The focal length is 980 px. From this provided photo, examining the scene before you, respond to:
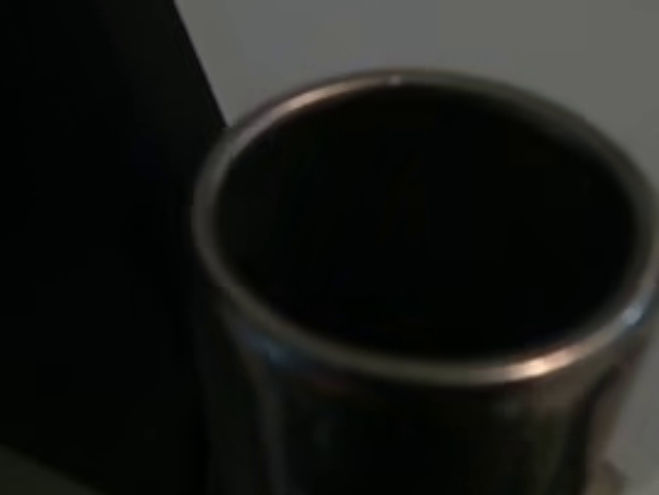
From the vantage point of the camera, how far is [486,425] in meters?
0.052

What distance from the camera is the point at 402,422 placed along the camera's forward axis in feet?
0.169

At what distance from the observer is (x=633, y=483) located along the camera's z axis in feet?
2.204

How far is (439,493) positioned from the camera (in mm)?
54

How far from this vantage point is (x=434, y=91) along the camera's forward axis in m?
0.065

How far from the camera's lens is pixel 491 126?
6.6 cm

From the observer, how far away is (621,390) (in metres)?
0.061

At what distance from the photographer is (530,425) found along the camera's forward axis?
5.3 cm
